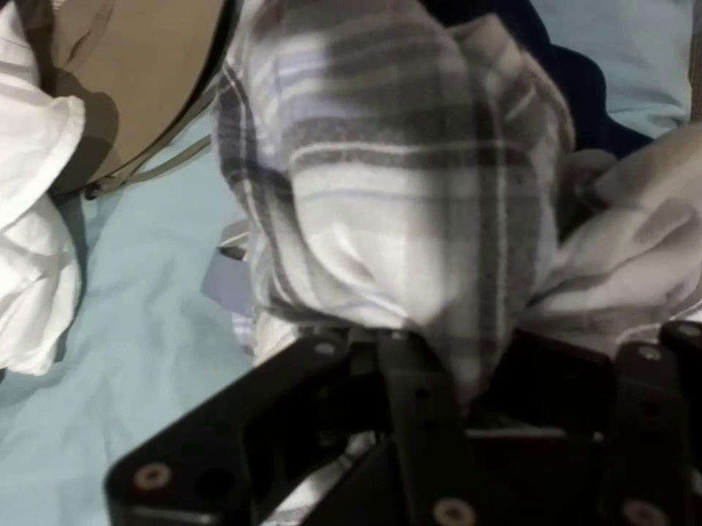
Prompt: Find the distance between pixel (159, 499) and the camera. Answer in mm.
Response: around 79 millimeters

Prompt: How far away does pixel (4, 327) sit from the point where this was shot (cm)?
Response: around 36.4 centimeters

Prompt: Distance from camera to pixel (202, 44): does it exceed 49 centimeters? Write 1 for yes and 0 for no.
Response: 0

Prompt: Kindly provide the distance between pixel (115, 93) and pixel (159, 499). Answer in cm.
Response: around 35.9 centimeters

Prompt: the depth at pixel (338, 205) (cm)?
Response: around 12.4 centimeters

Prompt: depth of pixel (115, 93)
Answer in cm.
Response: around 37.2 centimeters

